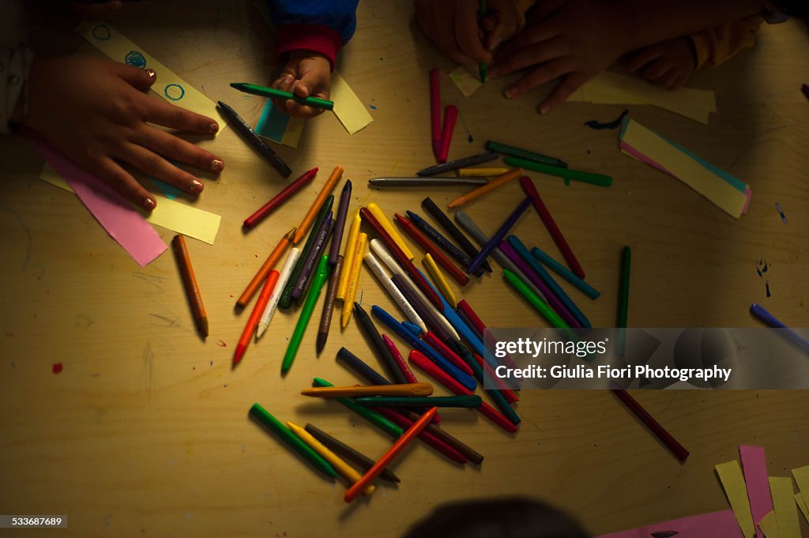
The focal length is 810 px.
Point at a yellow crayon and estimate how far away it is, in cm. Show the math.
Position in the image: (354, 279)
Edge pixels: (343, 328), (363, 232)
Size in the image = sqrt((363 - 343)^2 + (328 - 232)^2) = 98 px
Actual size: about 7.8 cm
Distance from the camera = focal length * actual size / size in the image = 810 * 7.8 / 98 = 64.5 cm
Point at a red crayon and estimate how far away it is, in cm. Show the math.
Position in the image: (460, 390)
Edge pixels: (410, 353), (515, 431)
Size in the image = sqrt((515 - 410)^2 + (431 - 353)^2) = 131 px
Actual size: about 10.2 cm
Distance from the camera = focal length * actual size / size in the image = 810 * 10.2 / 131 = 63.1 cm
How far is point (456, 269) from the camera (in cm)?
66.8
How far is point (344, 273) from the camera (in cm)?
64.3
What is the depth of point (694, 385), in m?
0.679
